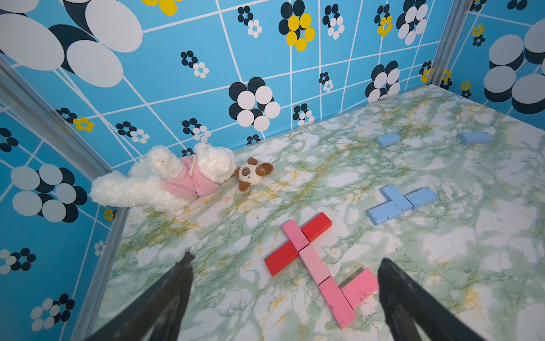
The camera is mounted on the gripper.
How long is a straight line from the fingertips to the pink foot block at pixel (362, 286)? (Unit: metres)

0.295 m

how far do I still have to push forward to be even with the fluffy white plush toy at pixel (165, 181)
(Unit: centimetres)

28.0 cm

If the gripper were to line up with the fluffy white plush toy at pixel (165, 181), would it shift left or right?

left

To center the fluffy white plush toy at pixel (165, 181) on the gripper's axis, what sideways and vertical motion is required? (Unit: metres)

0.246 m left, 0.133 m down

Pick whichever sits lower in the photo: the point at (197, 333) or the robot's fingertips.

the point at (197, 333)

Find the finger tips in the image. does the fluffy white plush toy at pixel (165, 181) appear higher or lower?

higher

